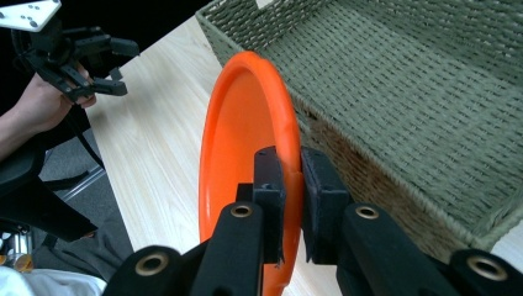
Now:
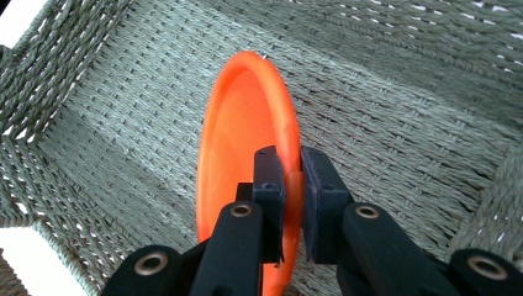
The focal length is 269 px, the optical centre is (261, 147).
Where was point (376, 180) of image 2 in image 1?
[484, 133]
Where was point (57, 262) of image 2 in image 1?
hidden
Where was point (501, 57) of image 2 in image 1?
out of view
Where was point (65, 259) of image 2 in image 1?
hidden
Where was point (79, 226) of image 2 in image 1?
hidden
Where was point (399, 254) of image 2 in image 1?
on the gripper
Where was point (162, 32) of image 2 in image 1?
[338, 28]
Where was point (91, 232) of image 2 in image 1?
hidden
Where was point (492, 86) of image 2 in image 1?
out of view
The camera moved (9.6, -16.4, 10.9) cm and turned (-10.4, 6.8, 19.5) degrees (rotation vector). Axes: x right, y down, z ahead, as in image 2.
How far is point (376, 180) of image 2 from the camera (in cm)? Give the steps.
Match in image 1: (484, 133)
Lens distortion: small
Corrected for the turn = (484, 133) rotated by (10.4, -6.8, -19.5) degrees = (420, 20)
Shift in y = 20 - 180 = -160 px
Pixels from centre = 20 - 147 = -127 px
Depth = (focal length * move down - pixels from centre * move ahead) / shift = (269 * (-16.4) - (-127) * 10.9) / (-160) = (-4411.6 - (-1384.3)) / (-160) = -3027.3 / (-160) = 18.9 cm
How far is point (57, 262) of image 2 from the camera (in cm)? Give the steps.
Match in image 1: hidden, so can't triangulate
Estimated depth ≈ 16.5 cm
